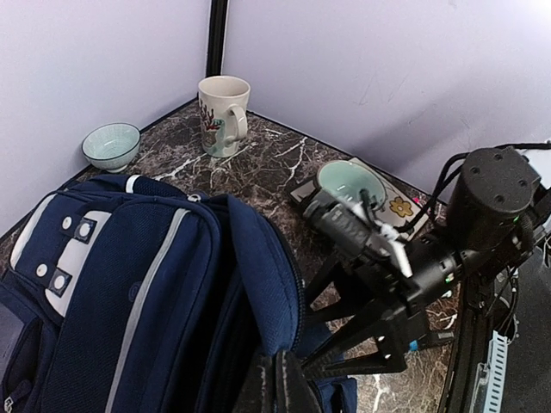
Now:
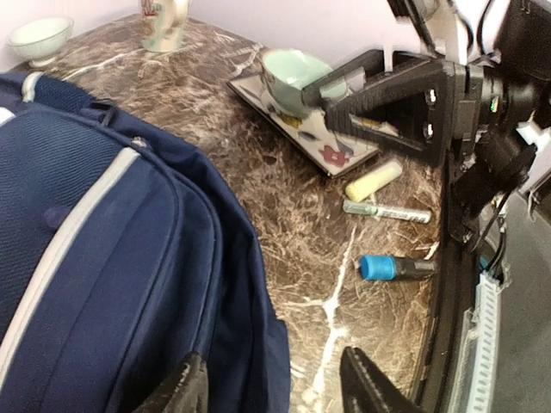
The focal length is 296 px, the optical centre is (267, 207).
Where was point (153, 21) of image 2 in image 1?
[215, 133]
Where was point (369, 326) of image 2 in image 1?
[404, 384]
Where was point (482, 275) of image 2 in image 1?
[495, 331]
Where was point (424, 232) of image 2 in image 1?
[448, 305]
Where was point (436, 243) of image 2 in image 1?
[456, 313]
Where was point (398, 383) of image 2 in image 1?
out of view
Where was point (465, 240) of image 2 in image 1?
[480, 306]
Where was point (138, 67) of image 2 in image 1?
[208, 177]
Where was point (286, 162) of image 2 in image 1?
hidden
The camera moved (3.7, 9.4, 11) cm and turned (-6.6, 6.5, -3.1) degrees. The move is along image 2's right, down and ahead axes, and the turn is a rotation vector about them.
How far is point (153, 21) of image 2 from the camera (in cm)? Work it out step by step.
Match in image 1: (215, 133)
Lens distortion: too large to triangulate
Estimated depth ≈ 37.8 cm
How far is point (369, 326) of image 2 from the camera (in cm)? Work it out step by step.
Match in image 1: (404, 384)
Lens distortion: too large to triangulate
Estimated depth ≈ 25.2 cm
